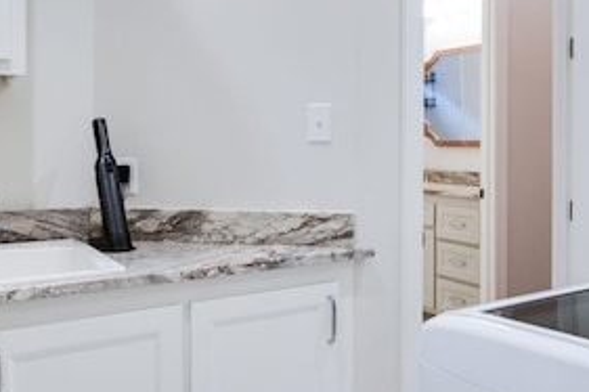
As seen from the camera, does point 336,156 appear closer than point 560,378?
No

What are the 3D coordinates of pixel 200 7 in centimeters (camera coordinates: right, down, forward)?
(-27, -55, 190)

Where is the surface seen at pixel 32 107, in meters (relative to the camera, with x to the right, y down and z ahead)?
(-0.73, -0.25, 1.89)

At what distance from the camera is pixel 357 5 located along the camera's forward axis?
1.84 metres

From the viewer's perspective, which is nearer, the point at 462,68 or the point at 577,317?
the point at 577,317

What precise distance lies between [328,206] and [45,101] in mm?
862

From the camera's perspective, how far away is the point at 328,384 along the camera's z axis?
1.79m

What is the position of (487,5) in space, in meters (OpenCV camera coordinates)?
(1.07, -1.06, 3.46)

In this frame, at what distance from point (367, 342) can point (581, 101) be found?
1.13 metres

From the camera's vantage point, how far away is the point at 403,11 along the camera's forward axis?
188 centimetres

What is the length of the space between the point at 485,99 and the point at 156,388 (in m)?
2.62

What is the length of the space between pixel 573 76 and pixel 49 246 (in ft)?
5.88

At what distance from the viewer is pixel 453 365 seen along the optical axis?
35.0 inches

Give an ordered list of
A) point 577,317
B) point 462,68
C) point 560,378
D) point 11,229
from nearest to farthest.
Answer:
1. point 560,378
2. point 577,317
3. point 11,229
4. point 462,68

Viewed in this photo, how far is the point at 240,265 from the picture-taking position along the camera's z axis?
1.60 meters

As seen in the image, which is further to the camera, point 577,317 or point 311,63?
point 311,63

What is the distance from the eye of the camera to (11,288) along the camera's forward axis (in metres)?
1.36

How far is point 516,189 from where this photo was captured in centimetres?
355

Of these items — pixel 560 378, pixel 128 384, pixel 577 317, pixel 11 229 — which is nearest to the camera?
pixel 560 378

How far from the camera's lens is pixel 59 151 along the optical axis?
193 centimetres

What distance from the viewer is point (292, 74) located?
1.88 m

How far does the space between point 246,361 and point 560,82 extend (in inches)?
60.0

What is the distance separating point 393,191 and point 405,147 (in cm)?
14
